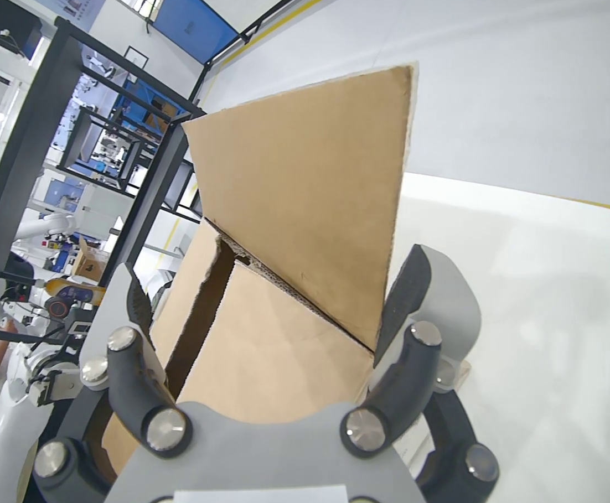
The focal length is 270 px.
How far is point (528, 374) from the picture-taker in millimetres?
212

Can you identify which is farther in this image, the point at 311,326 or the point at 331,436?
the point at 311,326

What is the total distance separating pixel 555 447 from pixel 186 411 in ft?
0.84

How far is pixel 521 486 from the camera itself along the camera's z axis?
7.73 inches

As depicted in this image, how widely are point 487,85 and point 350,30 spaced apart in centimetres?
117.3

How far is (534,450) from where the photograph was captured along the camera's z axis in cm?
19.7

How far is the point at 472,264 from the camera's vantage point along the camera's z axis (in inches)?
10.29

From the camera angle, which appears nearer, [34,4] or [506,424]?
[506,424]

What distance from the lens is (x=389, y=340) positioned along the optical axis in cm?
8.3

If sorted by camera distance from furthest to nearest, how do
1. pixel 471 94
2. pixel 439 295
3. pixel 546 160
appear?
pixel 471 94 → pixel 546 160 → pixel 439 295

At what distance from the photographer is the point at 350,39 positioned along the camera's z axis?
1.61 m

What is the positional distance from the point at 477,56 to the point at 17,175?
5.142 ft

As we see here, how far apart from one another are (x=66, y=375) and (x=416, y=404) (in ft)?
1.68

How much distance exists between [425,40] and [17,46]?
12.811ft

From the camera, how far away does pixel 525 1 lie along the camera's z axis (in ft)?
3.01

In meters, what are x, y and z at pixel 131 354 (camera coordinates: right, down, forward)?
(-0.047, 0.029, 0.071)

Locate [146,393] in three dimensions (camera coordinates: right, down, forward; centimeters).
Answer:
(-3.8, 3.5, 6.4)

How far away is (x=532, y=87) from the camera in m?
0.84

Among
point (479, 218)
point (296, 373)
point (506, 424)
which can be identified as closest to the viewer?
point (296, 373)

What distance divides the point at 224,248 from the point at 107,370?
0.21m

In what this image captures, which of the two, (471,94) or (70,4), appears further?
(70,4)

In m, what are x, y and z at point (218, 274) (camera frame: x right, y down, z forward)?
(-0.089, 0.024, 0.275)

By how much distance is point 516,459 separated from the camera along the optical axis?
20.3 cm
